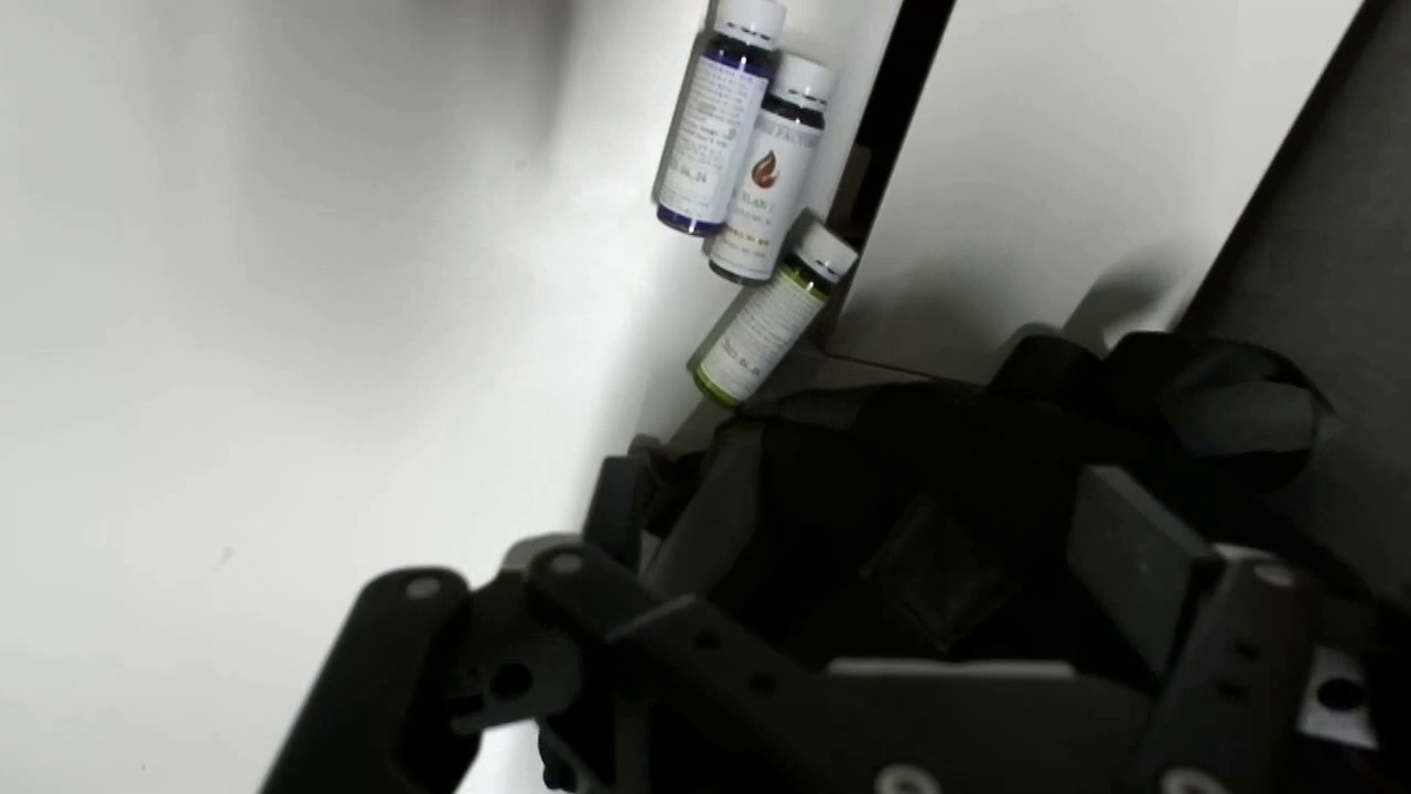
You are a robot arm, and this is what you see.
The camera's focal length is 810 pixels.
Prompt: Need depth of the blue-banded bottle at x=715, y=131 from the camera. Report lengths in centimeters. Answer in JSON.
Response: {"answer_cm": 26.8}

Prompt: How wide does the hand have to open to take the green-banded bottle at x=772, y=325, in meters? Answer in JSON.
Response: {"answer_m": 0.024}

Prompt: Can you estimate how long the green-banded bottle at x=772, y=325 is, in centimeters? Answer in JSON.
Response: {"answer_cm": 7.7}

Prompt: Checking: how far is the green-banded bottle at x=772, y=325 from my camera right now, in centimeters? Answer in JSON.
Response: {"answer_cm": 30.4}

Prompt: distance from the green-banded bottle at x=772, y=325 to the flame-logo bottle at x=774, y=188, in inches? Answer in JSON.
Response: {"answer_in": 2.0}

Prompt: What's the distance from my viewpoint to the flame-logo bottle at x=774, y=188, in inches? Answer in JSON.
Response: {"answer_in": 11.0}

